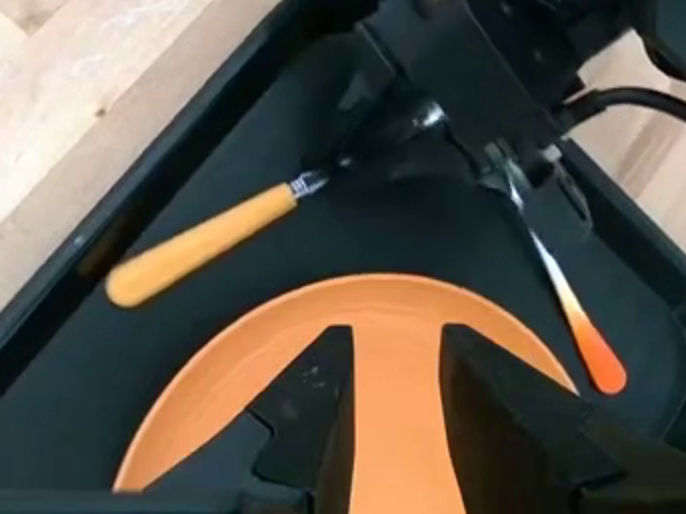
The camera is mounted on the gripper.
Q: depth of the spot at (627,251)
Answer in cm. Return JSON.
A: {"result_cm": 38.7}
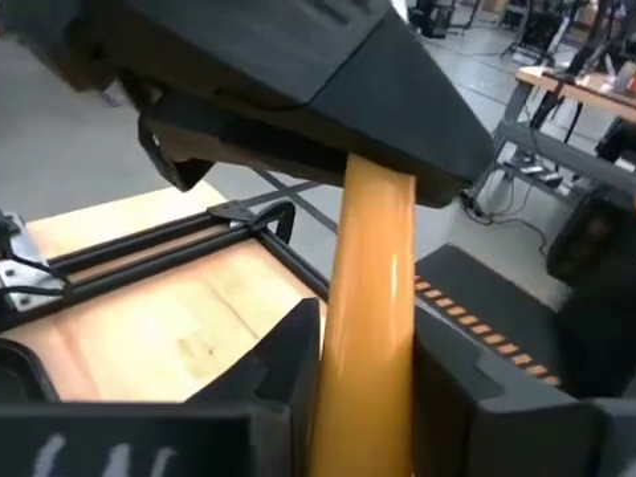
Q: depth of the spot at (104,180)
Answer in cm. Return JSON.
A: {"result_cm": 213.2}
